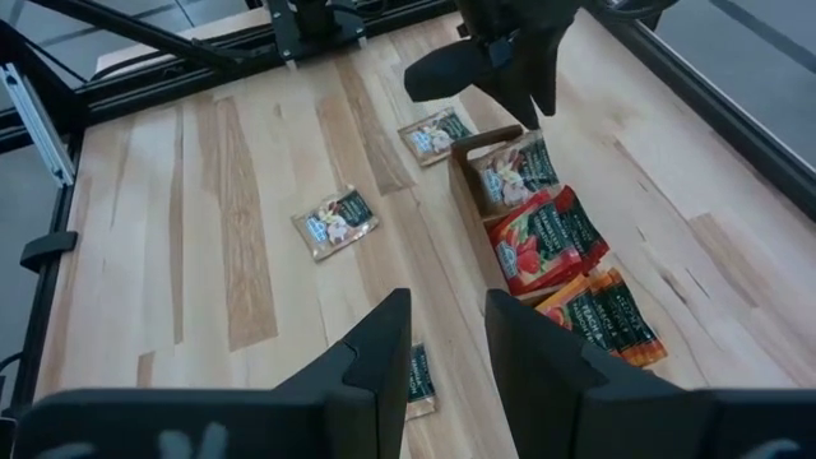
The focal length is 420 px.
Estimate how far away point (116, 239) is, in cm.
46.4
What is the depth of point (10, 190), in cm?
53.3
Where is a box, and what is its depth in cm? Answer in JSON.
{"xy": [480, 222], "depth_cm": 35.8}
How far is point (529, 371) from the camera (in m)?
0.08
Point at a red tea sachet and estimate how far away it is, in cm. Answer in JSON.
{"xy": [537, 253], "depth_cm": 32.7}
